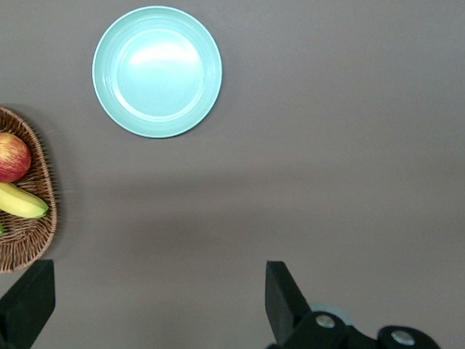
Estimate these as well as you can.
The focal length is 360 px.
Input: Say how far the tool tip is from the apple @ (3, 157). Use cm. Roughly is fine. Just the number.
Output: 43
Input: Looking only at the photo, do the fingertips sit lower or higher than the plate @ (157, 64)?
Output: lower
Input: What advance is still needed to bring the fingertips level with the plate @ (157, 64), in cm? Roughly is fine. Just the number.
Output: 41
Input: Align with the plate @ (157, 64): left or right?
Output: left
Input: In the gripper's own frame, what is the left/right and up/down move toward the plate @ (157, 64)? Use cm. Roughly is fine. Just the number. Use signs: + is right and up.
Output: -3, 14
